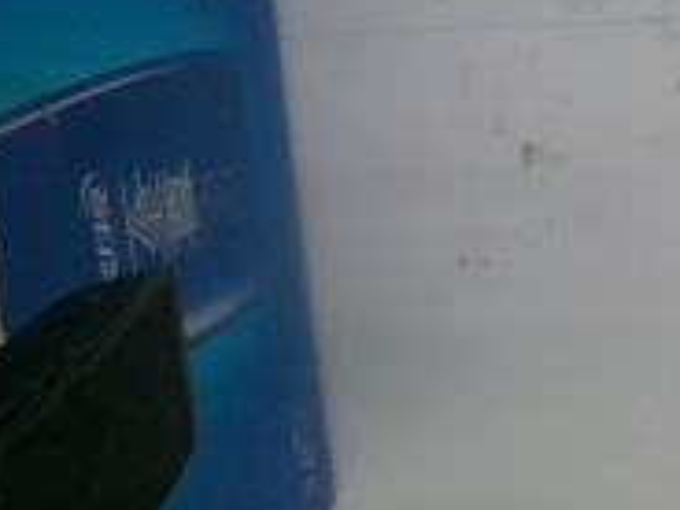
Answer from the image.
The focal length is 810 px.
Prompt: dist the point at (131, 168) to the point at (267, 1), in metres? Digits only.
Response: 0.111

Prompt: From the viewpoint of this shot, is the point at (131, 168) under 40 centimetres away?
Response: Yes

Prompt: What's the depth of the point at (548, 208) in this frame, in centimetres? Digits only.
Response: 25.9

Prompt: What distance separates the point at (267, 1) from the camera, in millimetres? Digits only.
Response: 252

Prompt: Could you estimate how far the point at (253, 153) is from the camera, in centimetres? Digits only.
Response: 23.0

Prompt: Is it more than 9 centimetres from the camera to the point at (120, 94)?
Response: Yes

